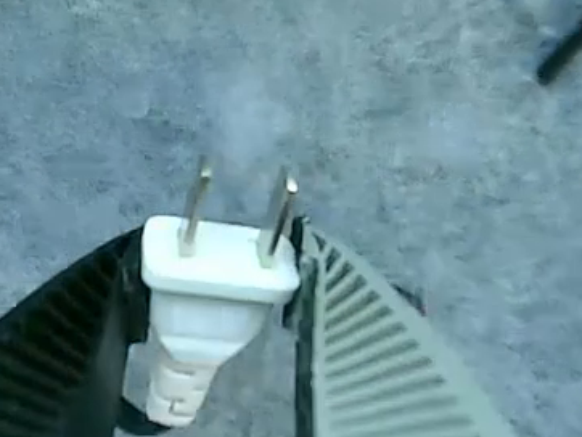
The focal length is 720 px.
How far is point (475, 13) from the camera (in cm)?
14.4
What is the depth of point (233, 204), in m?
0.157
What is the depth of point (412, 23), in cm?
14.5
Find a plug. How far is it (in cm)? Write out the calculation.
Location: (216, 277)
Endpoints: (152, 293), (295, 290)
Size in the image = √((295 − 152)² + (293 − 290)²) = 143 px
True size ≈ 2.3 cm
Distance from the camera = focal length × true size ÷ size in the image = 720 × 2.3 ÷ 143 = 11.6 cm
